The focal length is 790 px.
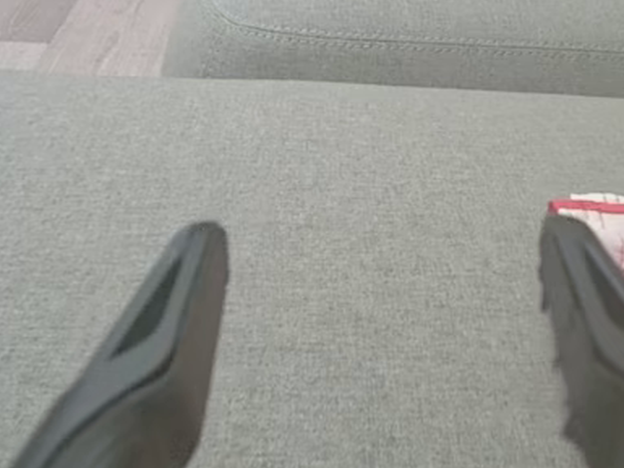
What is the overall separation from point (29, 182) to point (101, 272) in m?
0.071

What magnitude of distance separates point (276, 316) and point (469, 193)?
0.349 feet

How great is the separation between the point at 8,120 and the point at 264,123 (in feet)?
0.383

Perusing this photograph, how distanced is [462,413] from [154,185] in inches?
6.23

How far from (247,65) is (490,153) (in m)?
0.260

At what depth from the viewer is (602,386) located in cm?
8.2

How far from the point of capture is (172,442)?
0.273 ft

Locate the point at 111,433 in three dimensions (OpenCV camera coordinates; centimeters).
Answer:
(-1.8, 1.8, 7.6)

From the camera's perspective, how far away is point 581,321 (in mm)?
88

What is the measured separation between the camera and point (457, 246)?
0.293 m

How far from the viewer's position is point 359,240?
29.5cm

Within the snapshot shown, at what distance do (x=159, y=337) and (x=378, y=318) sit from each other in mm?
183

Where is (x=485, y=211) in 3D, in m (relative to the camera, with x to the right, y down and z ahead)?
(0.070, -0.009, 0.313)

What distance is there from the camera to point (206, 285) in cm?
9.6

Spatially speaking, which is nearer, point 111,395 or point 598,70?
point 111,395

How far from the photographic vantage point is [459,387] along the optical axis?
0.790ft

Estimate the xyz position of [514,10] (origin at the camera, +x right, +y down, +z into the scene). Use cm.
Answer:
(15.3, -17.0, 57.9)

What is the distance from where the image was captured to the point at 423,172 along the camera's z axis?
0.337 m

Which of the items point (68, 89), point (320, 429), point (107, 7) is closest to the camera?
point (320, 429)

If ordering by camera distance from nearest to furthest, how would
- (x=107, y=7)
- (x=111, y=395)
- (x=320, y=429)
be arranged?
(x=111, y=395)
(x=320, y=429)
(x=107, y=7)

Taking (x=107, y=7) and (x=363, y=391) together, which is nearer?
(x=363, y=391)

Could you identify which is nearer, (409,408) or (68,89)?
(409,408)

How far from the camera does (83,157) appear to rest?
0.342m
